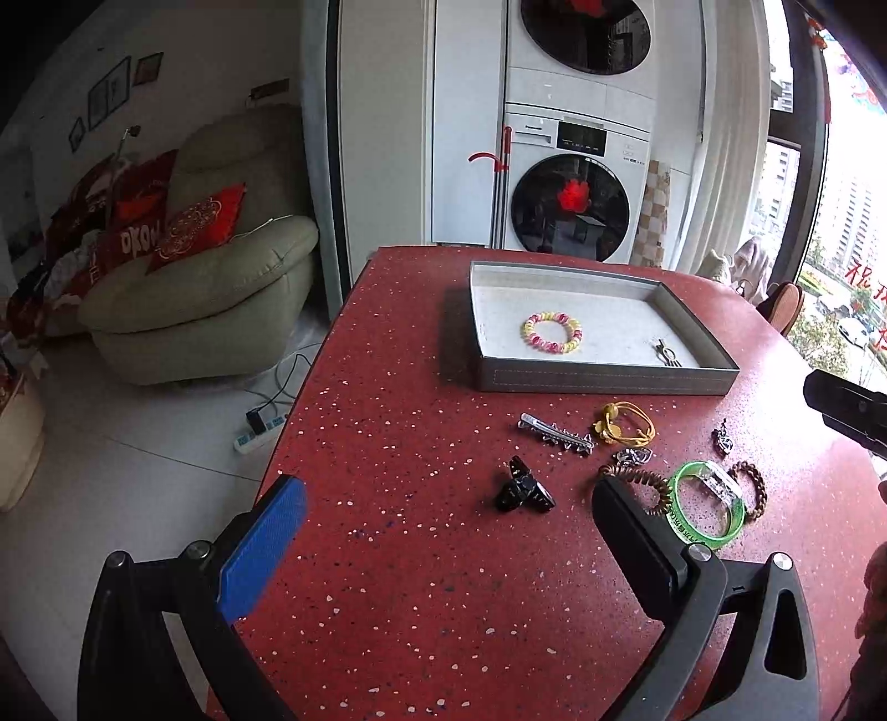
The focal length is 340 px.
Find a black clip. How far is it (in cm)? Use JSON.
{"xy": [523, 491], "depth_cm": 20.0}
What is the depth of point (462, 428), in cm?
26.5
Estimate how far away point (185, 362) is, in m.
0.891
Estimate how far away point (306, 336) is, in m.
1.293
